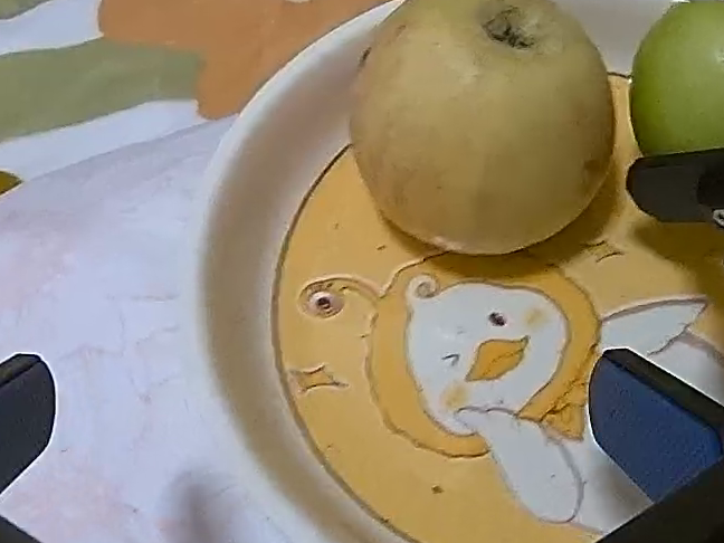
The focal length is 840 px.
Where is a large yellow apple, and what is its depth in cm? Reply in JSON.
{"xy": [479, 98], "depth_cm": 19.0}
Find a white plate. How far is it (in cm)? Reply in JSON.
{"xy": [280, 144], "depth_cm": 23.6}
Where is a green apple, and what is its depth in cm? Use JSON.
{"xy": [722, 74], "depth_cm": 19.1}
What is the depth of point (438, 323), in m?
0.216
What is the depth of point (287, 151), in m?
0.238
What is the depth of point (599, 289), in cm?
21.5
